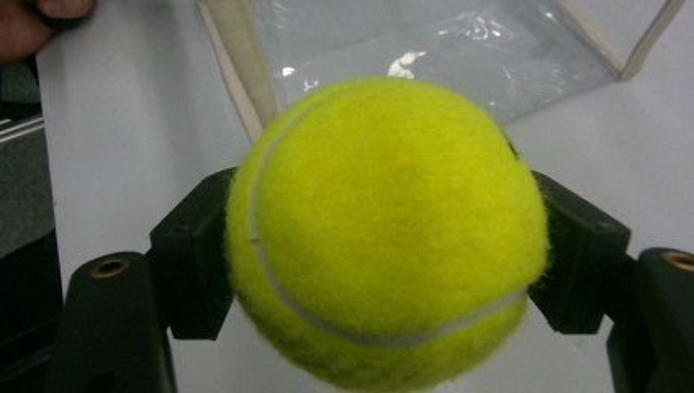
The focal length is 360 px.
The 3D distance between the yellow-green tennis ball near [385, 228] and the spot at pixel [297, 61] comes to 0.228m.
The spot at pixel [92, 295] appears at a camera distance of 0.063m.
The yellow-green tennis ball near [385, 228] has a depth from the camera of 0.065m.
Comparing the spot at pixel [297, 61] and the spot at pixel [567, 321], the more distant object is the spot at pixel [297, 61].
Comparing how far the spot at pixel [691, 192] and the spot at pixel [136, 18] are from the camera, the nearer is the spot at pixel [691, 192].
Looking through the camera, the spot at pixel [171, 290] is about 0.075m away.
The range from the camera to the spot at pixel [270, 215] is 0.068m.
